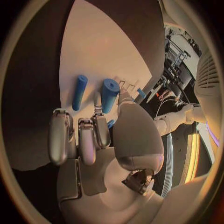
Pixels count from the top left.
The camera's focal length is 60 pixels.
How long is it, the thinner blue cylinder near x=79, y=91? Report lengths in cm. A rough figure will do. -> 5
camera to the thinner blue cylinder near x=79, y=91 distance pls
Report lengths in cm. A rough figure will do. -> 8
